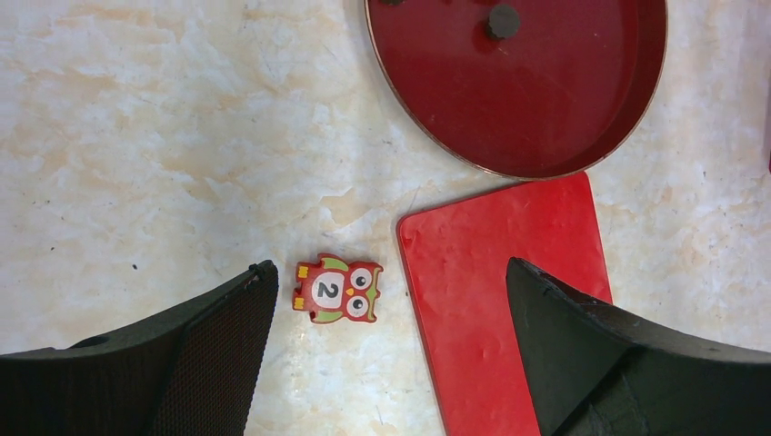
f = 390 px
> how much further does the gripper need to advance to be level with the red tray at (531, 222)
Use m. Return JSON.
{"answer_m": 0.156}
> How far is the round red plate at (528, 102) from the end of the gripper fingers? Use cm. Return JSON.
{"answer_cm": 28.8}
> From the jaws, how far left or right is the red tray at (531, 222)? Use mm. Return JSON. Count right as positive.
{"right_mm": 132}
